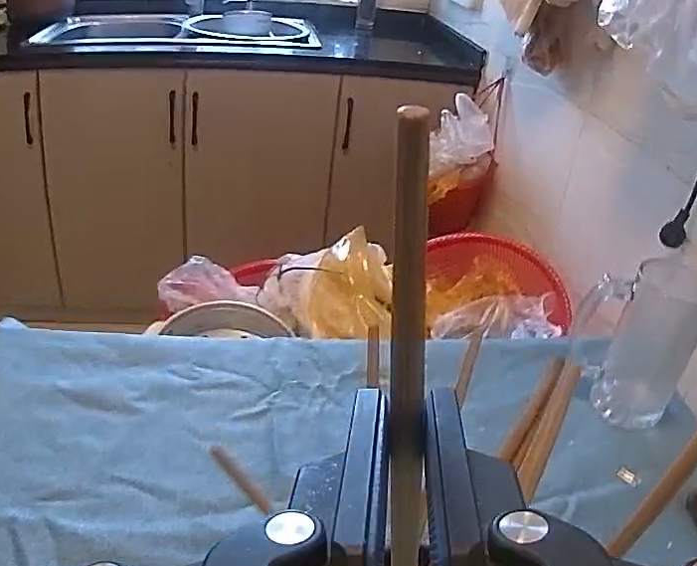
Question: Does the surface at (20, 443) appear deeper in the image than the surface at (521, 543)?
Answer: yes

Question: Estimate the distance from the camera to the surface at (565, 97). Measure in cm. Leave out the unit.
Answer: 101.0

Question: From the surface at (109, 337), how far is the surface at (565, 97) in cm? Leave out the unit.
Answer: 85.5

Question: What's the distance from my viewpoint to the surface at (375, 283) in cm? Leave out the unit.
Answer: 91.7

Question: Which is nearer in depth, the surface at (661, 420) or the surface at (185, 238)?
Answer: surface at (661, 420)

